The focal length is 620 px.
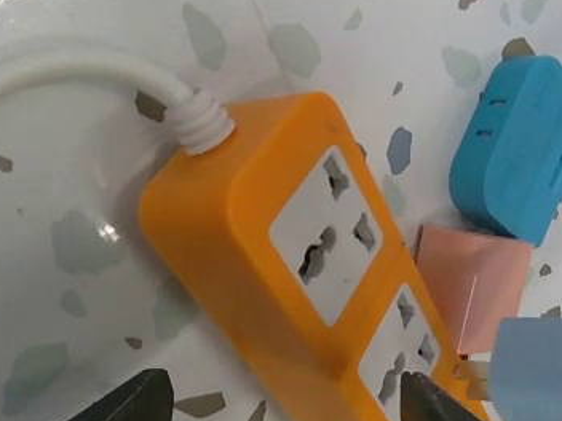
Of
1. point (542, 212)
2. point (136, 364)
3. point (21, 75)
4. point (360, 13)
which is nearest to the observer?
point (21, 75)

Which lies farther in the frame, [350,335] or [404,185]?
[404,185]

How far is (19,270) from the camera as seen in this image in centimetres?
14.8

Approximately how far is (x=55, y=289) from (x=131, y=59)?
0.06 m

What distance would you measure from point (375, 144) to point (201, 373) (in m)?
0.09

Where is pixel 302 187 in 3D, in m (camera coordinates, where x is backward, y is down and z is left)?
(-0.149, -0.005, -0.005)

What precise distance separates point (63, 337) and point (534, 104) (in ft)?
0.59

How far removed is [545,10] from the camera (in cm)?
24.9

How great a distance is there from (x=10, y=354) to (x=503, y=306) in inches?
6.37

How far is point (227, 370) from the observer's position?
0.19 metres

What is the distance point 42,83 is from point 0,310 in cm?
5.3

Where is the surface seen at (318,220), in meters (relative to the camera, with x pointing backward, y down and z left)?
(-0.153, 0.003, -0.009)

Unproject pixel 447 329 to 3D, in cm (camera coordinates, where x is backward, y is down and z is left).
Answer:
(-20.9, 4.1, -5.8)

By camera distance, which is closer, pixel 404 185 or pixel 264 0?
pixel 264 0

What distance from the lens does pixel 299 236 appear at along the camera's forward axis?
148mm

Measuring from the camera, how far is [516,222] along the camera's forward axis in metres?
0.23

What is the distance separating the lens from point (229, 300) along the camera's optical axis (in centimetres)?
15.3

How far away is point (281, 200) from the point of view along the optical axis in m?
0.14

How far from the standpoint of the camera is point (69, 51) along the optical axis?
14.6 cm

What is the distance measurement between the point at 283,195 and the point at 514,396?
7.9cm

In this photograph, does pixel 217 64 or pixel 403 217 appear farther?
pixel 403 217

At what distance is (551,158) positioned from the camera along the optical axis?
0.24 meters

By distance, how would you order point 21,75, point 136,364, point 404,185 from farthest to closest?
point 404,185 → point 136,364 → point 21,75
